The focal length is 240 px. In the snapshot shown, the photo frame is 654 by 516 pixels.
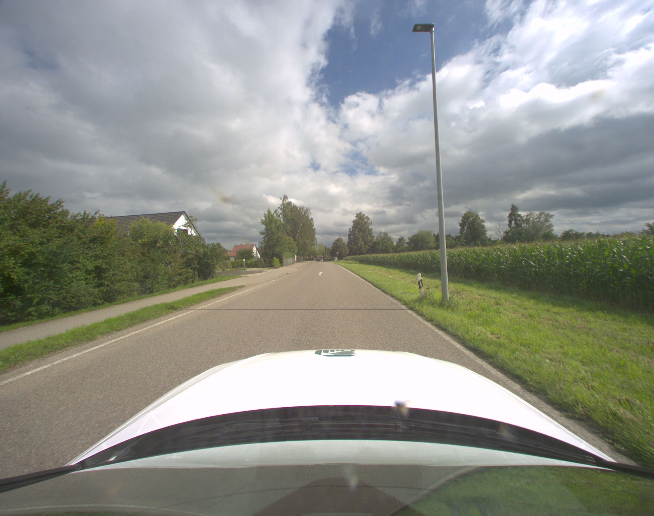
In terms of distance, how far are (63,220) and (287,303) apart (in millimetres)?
11824

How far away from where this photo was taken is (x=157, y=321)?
6249 millimetres

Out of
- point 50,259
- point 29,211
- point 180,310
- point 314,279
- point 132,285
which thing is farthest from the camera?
point 314,279

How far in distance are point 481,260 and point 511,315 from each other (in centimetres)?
930

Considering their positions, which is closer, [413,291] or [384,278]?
[413,291]

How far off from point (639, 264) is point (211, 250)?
24.6 metres

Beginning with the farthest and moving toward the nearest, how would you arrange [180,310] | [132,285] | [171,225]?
[171,225]
[132,285]
[180,310]

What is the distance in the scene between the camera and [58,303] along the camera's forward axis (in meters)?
9.85

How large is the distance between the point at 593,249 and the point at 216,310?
12388 mm

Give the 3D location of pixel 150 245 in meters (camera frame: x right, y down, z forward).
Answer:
(-14.69, -0.88, 19.88)

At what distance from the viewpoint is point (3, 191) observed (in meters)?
9.59

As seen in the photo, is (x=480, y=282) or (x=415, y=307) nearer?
(x=415, y=307)

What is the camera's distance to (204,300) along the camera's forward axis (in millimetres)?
9243

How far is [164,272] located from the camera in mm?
15762

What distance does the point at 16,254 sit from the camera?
8.73 metres

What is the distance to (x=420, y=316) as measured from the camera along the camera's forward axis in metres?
6.23

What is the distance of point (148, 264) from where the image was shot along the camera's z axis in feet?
48.9

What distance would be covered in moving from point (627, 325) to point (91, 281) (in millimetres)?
18256

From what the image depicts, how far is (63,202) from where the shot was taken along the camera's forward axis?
11.0 meters

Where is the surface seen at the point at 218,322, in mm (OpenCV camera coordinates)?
(-2812, 1615, 6063)

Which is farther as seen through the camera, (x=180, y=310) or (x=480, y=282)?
(x=480, y=282)

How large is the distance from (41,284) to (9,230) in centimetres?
353

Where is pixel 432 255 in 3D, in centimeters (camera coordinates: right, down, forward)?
(854, -6, 2077)
